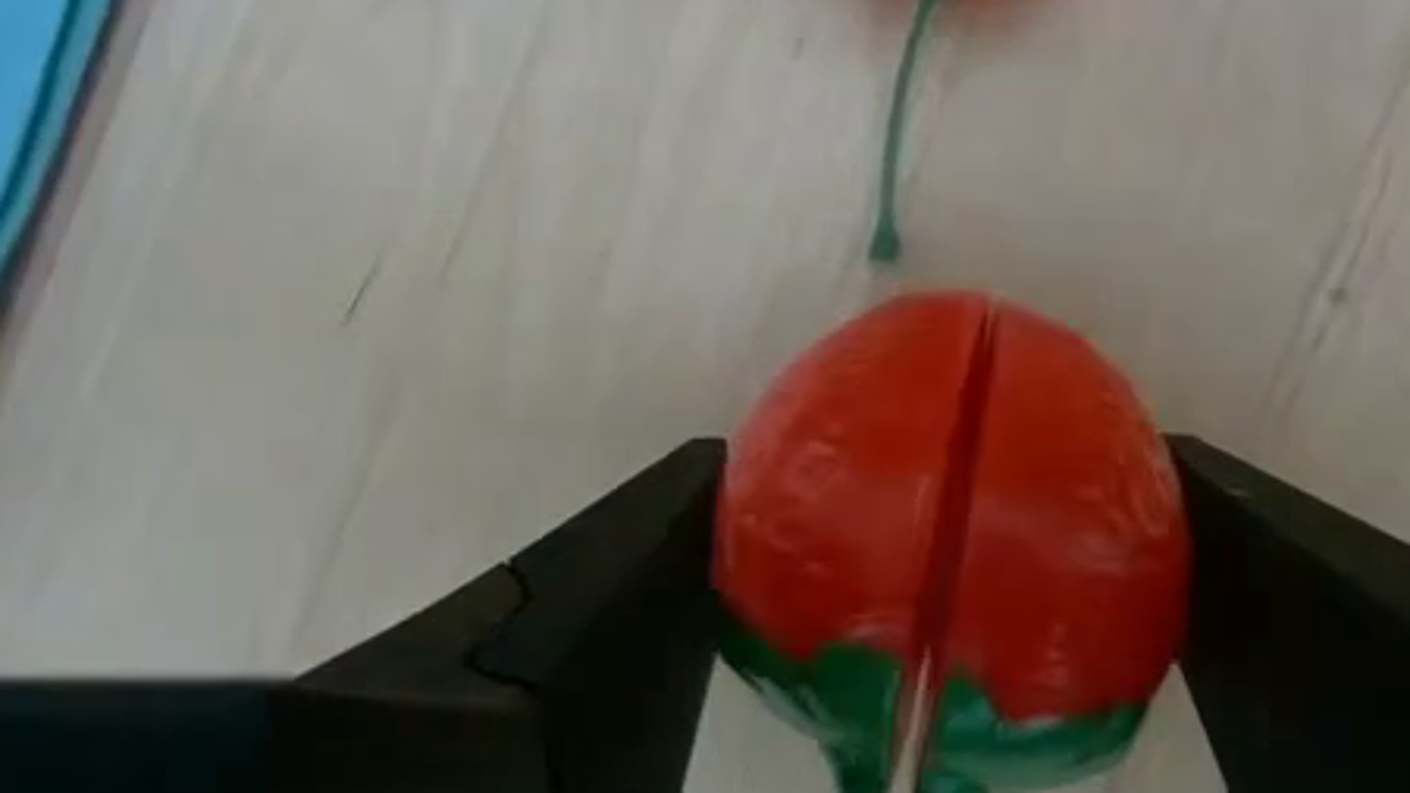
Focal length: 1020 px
will need to grip the red toy fruit at pixel (954, 553), how wide is it
Use a full sentence. Answer: Width-wise, the red toy fruit at pixel (954, 553) comes in at 3.9 centimetres.
